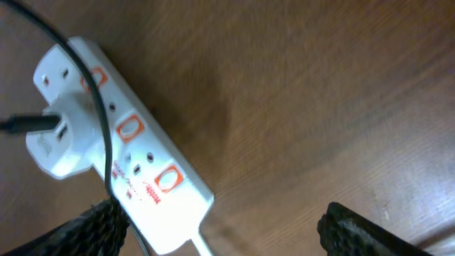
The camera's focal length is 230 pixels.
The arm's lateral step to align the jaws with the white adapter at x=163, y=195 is five centimetres to the left.
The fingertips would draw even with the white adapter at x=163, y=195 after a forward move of eight centimetres.
